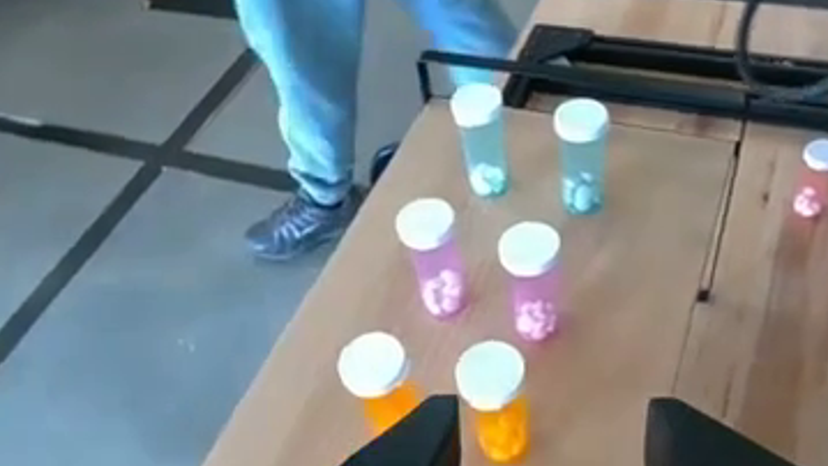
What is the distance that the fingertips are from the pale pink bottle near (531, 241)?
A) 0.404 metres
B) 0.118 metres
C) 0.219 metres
C) 0.219 metres
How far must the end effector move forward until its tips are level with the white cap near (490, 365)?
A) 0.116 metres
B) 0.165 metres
B) 0.165 metres
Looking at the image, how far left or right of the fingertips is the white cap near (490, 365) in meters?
0.014 metres left.
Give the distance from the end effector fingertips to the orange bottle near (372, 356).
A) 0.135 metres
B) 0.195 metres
B) 0.195 metres
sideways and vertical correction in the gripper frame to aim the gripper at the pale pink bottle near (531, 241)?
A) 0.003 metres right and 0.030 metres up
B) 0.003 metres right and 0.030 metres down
B) 0.003 metres right and 0.030 metres down
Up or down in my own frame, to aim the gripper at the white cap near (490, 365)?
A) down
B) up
A) down
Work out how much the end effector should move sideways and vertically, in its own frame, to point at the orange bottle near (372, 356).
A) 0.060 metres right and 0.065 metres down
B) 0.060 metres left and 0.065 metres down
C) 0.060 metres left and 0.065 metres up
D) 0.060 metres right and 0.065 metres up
B) 0.060 metres left and 0.065 metres down
